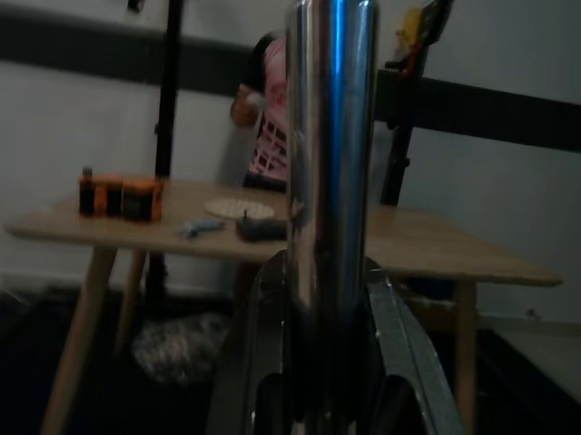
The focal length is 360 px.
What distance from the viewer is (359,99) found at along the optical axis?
0.220ft

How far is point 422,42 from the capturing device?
1.22 meters

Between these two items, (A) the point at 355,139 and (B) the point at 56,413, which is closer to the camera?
(A) the point at 355,139

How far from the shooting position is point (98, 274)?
683 mm

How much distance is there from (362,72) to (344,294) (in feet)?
0.14

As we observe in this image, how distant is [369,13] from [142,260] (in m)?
1.10

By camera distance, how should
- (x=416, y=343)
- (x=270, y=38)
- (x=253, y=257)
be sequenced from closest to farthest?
(x=416, y=343) < (x=253, y=257) < (x=270, y=38)

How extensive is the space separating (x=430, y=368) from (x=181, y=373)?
1199 mm

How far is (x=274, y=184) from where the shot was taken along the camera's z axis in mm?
1137

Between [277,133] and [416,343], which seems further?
[277,133]

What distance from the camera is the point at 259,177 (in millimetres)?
1155

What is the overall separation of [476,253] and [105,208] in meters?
0.80

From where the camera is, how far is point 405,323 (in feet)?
0.23

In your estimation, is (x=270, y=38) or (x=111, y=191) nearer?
(x=111, y=191)

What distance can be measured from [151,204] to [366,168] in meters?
0.65

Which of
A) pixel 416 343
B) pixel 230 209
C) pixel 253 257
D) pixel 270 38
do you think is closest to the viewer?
pixel 416 343

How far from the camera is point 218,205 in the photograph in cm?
85.5

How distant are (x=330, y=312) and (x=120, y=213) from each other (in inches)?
26.74

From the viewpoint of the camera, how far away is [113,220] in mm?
663

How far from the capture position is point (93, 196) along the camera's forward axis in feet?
2.11

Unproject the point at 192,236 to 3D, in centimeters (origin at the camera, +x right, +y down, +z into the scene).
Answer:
(-18.1, 2.6, 64.9)

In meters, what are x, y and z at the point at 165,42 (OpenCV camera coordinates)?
(-0.404, -0.570, 1.120)

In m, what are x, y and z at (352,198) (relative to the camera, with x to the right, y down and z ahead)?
(0.011, -0.004, 0.068)
